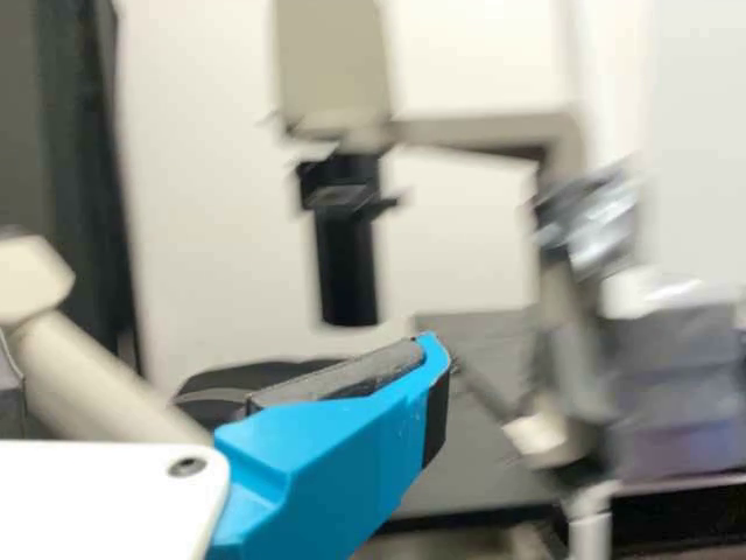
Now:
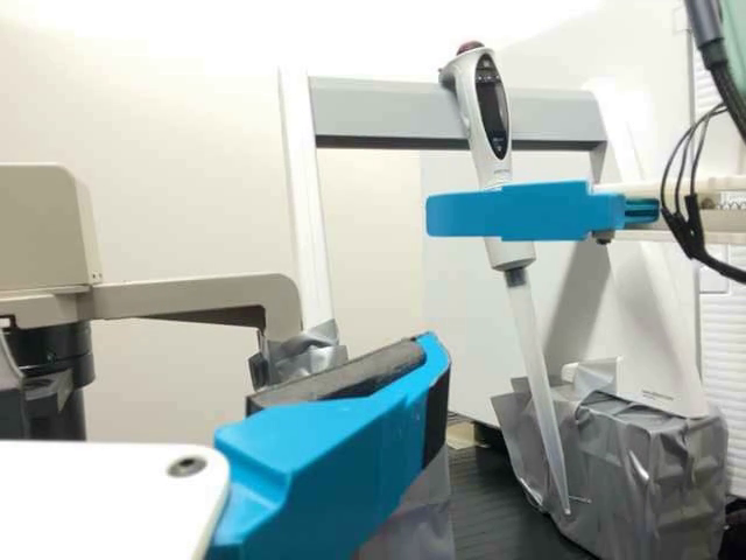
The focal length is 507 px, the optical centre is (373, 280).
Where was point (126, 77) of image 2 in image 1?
out of view
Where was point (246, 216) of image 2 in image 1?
[425, 113]
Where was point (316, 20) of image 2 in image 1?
out of view
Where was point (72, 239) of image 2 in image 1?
[384, 63]
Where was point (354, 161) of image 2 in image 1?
[542, 48]
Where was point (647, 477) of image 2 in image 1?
out of view
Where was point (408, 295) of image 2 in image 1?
hidden
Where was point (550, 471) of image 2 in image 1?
out of view
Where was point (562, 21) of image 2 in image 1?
out of view
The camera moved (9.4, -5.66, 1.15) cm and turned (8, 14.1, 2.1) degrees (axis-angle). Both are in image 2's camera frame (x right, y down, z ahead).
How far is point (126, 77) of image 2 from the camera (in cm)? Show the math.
Match in image 1: out of view, so can't triangulate
Estimated depth ≈ 96.3 cm
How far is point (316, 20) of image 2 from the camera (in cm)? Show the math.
Match in image 1: out of view, so can't triangulate
Estimated depth ≈ 106.3 cm
